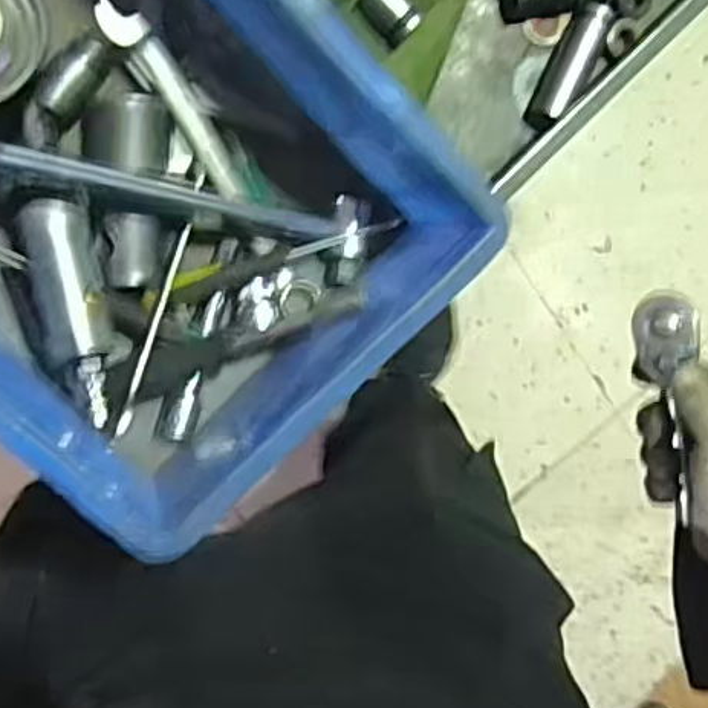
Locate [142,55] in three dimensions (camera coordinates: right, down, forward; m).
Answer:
(-0.119, -0.170, 0.502)

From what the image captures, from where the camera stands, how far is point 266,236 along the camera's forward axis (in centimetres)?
55.0

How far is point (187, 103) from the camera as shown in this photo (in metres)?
0.52

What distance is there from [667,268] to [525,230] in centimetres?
24.6

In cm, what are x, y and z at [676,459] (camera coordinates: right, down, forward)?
(20.4, 6.6, 53.8)

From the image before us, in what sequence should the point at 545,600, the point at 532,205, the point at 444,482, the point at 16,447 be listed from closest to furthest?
the point at 16,447 < the point at 545,600 < the point at 444,482 < the point at 532,205

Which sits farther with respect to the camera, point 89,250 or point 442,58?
point 442,58

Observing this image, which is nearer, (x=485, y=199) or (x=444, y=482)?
(x=485, y=199)

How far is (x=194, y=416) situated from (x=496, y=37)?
322 millimetres

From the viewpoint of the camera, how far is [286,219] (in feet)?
1.80

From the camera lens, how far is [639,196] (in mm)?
1363

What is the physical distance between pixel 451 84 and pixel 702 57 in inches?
37.30

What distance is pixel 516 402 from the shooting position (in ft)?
4.46

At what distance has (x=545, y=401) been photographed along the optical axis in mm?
1371

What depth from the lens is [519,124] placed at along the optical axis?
1.950 feet

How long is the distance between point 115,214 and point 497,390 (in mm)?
925

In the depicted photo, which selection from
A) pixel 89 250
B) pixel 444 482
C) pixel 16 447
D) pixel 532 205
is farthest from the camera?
pixel 532 205

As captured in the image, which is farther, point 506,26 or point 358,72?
point 506,26

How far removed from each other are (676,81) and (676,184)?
0.16 m

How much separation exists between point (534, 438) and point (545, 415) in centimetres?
4.0

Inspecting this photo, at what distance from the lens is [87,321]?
1.576 ft

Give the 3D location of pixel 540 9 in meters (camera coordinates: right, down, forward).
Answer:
(0.125, -0.230, 0.570)

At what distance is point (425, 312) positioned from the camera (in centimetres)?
46.4
